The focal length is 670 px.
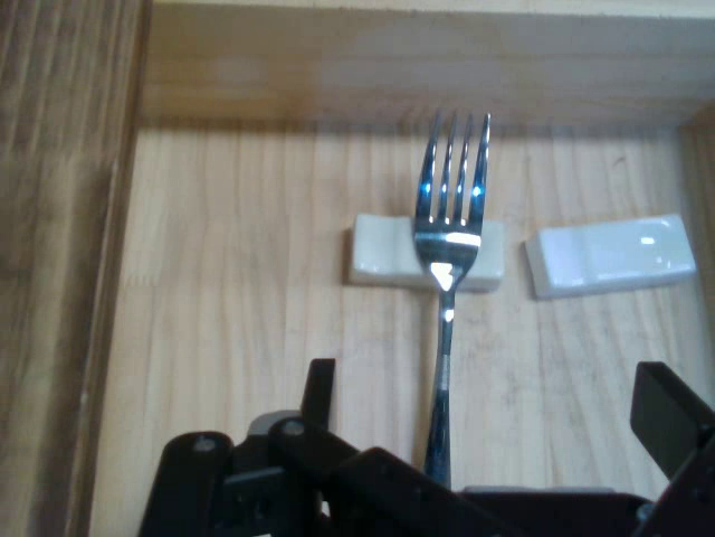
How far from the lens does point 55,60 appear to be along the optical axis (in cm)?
24.3

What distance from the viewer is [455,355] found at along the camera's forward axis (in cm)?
33.0

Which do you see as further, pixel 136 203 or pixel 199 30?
pixel 136 203

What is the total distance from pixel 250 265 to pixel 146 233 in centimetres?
5.6

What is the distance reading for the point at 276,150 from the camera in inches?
14.37

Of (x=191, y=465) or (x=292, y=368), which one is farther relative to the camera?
(x=292, y=368)

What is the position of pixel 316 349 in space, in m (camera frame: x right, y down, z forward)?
(-0.020, 0.040, 0.328)

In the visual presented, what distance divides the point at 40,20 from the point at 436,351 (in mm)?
218

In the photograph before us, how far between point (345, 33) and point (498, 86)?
86 millimetres

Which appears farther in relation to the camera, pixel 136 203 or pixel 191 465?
pixel 136 203

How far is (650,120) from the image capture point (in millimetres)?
371

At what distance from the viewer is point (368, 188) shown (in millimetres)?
359

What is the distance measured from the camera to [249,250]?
34.5 centimetres

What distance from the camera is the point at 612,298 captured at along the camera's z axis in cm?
34.3

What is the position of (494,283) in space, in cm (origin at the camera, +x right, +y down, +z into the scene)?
(6.7, 0.8, 33.1)

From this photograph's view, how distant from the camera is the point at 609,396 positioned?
12.84 inches

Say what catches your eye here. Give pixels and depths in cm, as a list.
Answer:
- fork [450, 269]: 32.3 cm

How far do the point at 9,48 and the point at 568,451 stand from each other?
286mm
